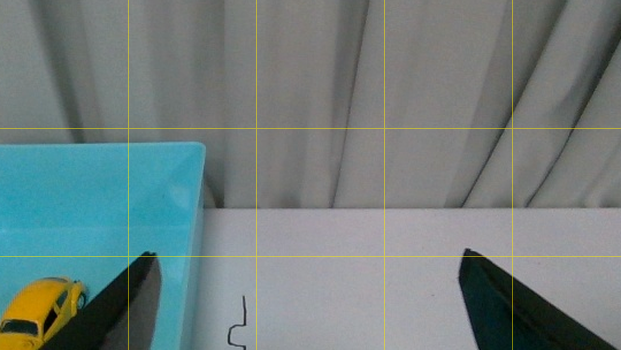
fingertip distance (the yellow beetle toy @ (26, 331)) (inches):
12.5
